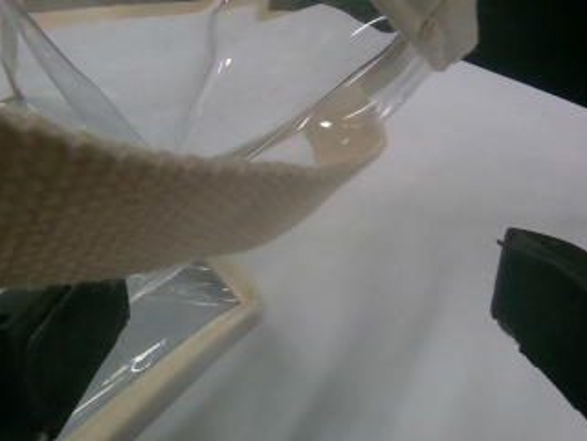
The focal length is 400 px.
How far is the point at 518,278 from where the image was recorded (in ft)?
0.273

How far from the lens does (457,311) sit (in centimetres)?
21.5

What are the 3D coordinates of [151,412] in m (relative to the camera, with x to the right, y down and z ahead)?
(-0.051, 0.069, 0.139)

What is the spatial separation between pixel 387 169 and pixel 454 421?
181 millimetres

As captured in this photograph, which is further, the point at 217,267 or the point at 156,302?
the point at 217,267

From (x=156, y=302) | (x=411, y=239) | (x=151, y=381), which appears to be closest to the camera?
(x=151, y=381)

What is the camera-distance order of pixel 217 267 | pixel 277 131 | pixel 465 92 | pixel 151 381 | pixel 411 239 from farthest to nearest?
pixel 465 92 > pixel 277 131 > pixel 411 239 > pixel 217 267 > pixel 151 381

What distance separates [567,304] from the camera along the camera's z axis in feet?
0.239

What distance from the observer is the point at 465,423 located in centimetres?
17.0

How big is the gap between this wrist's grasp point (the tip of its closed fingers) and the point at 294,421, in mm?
80

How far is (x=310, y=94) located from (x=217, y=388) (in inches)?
11.75

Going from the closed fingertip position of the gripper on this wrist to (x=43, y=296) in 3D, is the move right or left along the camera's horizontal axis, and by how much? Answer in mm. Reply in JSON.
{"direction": "left", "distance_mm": 43}

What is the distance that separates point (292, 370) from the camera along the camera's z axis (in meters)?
0.168

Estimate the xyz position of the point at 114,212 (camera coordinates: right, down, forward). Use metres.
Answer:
(-0.020, -0.001, 0.044)

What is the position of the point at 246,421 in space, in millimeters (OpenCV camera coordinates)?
(-18, 75, 148)

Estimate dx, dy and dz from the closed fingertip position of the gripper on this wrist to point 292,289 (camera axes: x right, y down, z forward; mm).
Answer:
(-4, 27, 86)

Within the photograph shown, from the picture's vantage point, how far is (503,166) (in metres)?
0.352

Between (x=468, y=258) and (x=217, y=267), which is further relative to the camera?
(x=468, y=258)

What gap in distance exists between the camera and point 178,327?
16.6cm

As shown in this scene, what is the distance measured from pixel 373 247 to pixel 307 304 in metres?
0.063

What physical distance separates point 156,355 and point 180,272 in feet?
0.138

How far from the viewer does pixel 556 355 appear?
0.250 ft

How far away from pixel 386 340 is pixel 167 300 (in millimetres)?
103

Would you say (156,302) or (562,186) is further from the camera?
(562,186)

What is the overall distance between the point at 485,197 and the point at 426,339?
0.505 ft

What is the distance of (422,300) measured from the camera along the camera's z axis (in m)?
0.215

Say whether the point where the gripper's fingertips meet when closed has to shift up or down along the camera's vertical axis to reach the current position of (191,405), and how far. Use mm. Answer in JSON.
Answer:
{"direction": "down", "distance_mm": 62}
